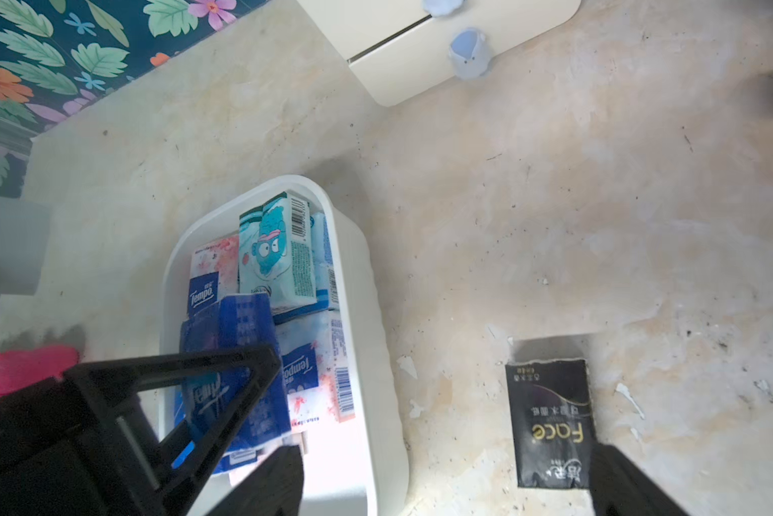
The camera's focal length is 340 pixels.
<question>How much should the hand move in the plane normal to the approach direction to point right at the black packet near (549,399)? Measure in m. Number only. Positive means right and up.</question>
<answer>(0.065, -0.056)</answer>
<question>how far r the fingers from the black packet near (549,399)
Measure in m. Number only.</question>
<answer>0.117</answer>
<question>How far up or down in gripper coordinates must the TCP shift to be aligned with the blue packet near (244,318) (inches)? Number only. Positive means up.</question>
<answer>-1.0</answer>
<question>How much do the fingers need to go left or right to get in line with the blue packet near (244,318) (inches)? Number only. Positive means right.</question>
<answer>-4.5</answer>
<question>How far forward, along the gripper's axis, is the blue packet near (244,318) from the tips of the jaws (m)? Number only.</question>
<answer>0.108</answer>
